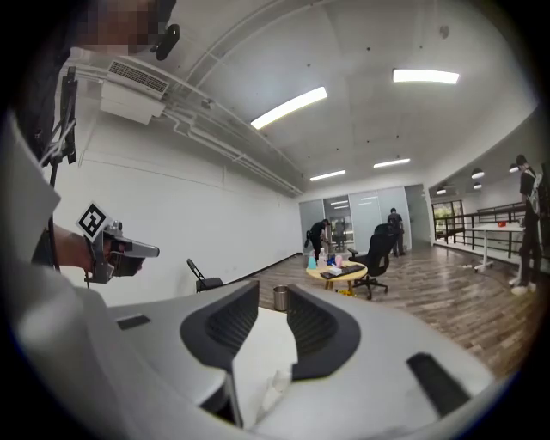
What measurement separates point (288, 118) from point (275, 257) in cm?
400.2

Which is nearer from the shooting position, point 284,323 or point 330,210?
point 284,323

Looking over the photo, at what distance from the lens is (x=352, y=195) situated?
4605 mm

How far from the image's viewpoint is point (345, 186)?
474.3cm

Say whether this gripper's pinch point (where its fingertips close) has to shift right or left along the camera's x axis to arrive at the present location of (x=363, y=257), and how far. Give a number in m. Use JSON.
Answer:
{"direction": "right", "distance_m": 1.464}

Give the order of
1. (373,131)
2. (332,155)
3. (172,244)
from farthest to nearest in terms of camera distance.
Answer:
(332,155)
(373,131)
(172,244)

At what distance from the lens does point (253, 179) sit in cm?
372.8

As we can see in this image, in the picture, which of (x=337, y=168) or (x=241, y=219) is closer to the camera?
(x=241, y=219)

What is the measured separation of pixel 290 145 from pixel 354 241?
4124 mm

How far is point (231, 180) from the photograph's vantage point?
9.898 ft

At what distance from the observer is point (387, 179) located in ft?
12.63

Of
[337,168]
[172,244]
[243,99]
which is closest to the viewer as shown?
[172,244]

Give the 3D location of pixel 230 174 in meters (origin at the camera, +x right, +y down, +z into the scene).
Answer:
(-1.076, -1.084, 3.021)

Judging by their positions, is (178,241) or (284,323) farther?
(178,241)

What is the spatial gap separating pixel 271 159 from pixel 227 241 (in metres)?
3.07

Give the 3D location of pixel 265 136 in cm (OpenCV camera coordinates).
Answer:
(-25.8, -228.7, 327.0)

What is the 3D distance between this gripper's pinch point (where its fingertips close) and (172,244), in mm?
2347

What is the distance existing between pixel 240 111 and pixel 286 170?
3.06 meters

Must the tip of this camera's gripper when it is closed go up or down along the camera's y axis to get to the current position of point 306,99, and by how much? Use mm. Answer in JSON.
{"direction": "up", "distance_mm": 1656}

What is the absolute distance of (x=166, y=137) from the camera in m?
1.72

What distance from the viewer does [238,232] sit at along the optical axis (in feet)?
9.86

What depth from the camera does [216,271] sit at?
236.0cm

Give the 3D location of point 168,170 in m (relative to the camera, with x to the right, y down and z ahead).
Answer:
(-1.822, -0.811, 1.780)

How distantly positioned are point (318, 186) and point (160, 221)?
5466 millimetres

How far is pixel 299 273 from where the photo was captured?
3096mm

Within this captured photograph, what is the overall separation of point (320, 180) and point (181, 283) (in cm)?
574.2

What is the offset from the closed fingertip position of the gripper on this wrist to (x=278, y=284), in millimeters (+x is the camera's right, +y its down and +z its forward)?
(103, 1349, 2460)
